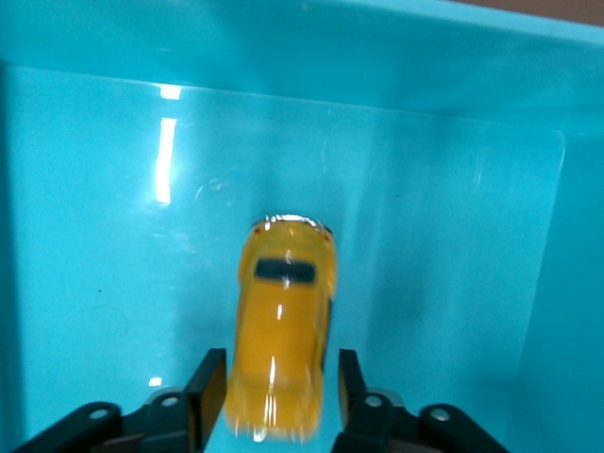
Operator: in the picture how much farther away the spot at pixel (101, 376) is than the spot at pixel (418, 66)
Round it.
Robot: 7 centimeters
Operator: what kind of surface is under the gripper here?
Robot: it's the smooth, shiny blue bottom of a bin or tray.
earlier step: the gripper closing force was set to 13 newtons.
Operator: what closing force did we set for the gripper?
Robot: the closing force was set to 13 newtons.
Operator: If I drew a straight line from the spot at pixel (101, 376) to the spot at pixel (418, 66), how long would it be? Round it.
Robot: 21 centimeters
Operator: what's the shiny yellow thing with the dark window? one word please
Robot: car
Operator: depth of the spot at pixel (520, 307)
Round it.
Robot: 23 centimeters
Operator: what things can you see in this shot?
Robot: there's a yellow toy car, a blue bin and two black gripper fingers.
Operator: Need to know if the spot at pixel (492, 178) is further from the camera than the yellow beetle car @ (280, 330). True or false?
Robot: true
